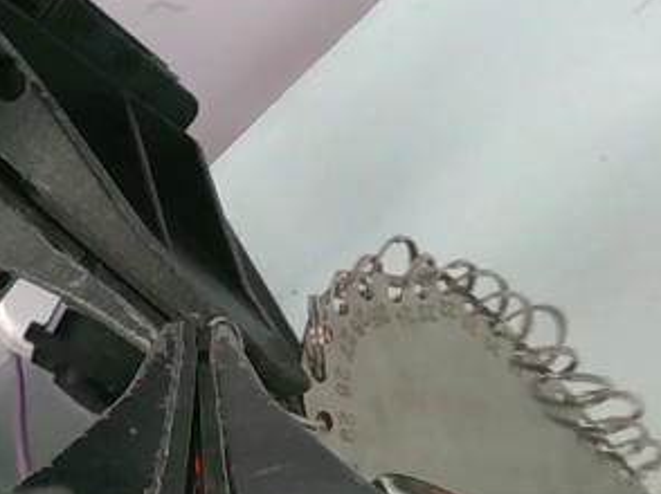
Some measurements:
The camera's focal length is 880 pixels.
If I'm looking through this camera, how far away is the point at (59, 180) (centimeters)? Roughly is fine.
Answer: From the viewpoint of this photo, the point at (59, 180) is 17 centimeters away.
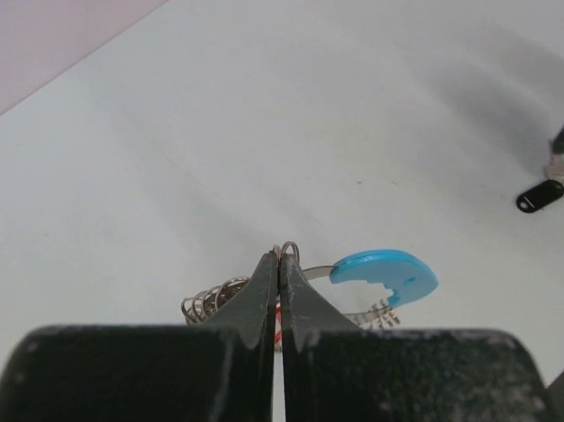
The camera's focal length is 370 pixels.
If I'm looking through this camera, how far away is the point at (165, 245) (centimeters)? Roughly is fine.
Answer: From the viewpoint of this photo, the point at (165, 245) is 41 centimeters away.
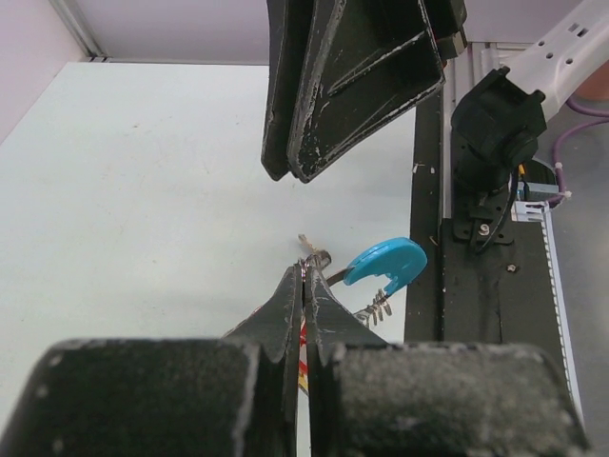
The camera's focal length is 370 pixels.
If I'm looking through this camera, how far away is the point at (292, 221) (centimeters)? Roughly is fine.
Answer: From the viewpoint of this photo, the point at (292, 221) is 50 centimeters away.
